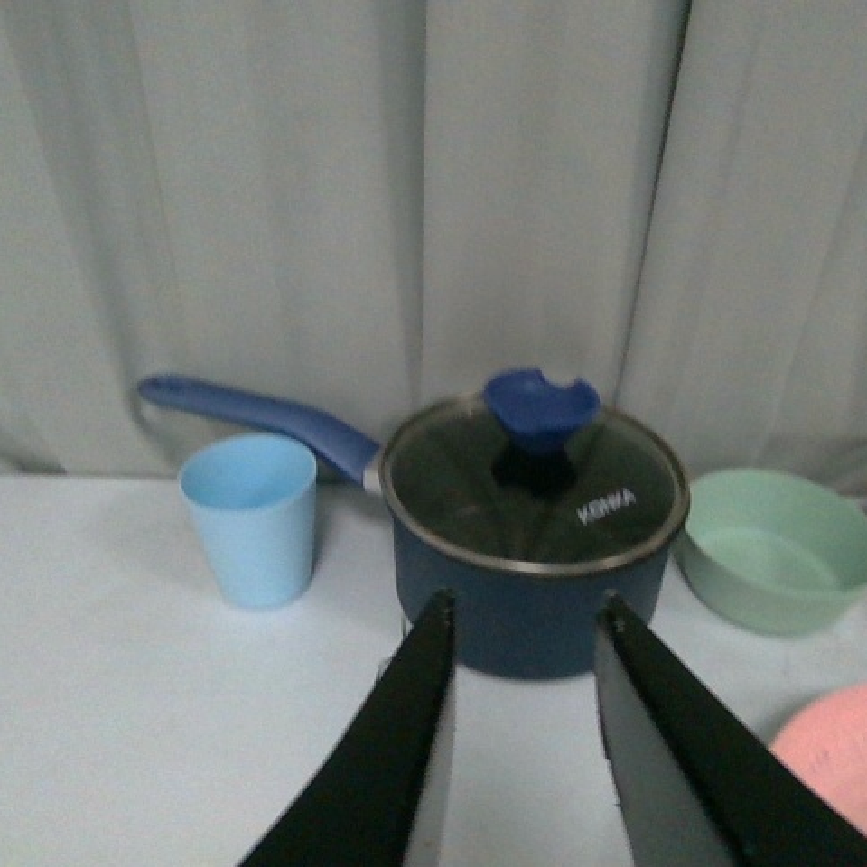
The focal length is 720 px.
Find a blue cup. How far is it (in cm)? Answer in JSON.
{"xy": [248, 486], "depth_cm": 44.2}
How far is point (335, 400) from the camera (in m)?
0.47
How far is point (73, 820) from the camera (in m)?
0.32
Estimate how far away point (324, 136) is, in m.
0.37
